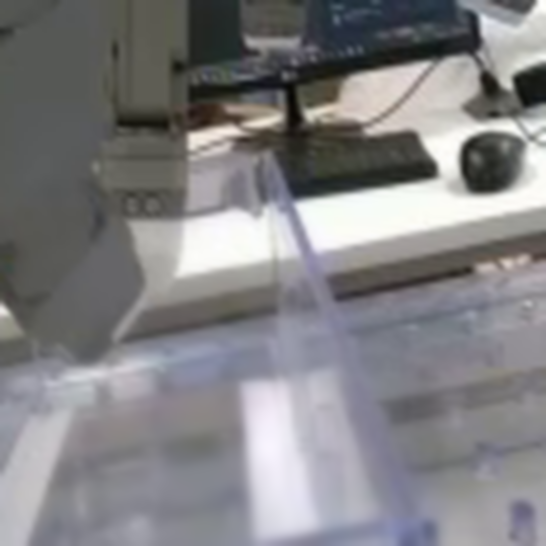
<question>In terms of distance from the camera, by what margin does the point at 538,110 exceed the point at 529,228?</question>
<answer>33.9 cm</answer>
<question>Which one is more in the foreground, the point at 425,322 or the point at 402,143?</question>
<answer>The point at 425,322</answer>
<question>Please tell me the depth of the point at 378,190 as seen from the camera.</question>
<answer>70.5 cm</answer>
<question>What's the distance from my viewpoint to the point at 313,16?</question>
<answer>88.7 cm</answer>
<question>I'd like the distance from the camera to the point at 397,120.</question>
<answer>102.8 cm</answer>
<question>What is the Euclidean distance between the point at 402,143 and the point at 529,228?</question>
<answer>24.8 cm</answer>
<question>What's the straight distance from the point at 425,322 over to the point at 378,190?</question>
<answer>44.7 cm</answer>
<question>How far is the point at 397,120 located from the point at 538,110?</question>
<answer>21.0 cm</answer>
